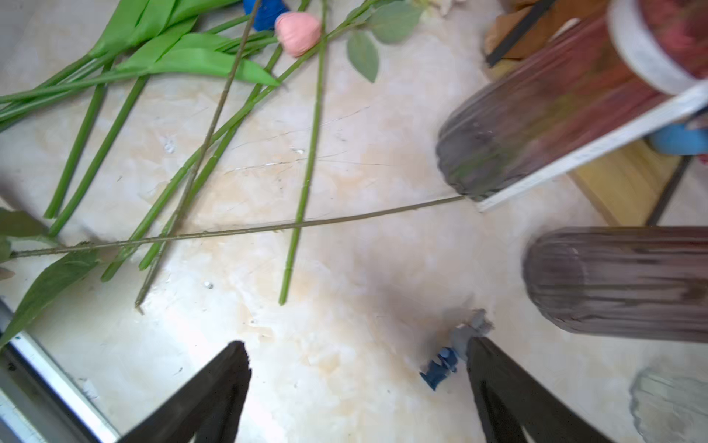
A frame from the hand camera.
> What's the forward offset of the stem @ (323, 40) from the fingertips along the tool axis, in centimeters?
25.8 centimeters
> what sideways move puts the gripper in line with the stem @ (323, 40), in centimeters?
left by 3.9 centimeters
